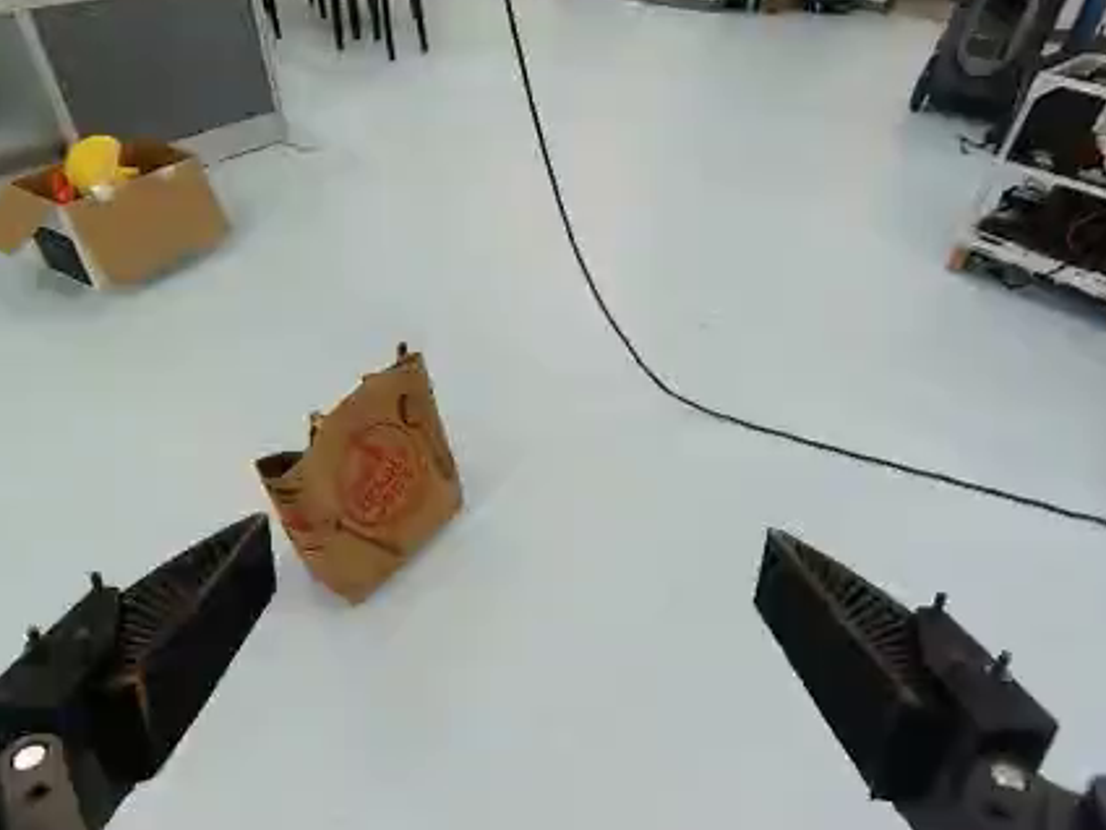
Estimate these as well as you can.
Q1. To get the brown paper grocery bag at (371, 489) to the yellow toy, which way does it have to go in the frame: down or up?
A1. up

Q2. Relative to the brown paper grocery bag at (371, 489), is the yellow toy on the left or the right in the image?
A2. left

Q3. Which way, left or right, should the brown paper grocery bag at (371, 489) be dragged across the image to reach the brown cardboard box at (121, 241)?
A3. left

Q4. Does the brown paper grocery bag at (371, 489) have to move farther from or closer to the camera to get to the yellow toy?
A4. farther

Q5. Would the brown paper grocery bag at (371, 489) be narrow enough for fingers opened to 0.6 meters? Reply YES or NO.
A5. YES

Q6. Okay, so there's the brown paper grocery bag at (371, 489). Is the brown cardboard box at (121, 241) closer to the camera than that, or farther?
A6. farther

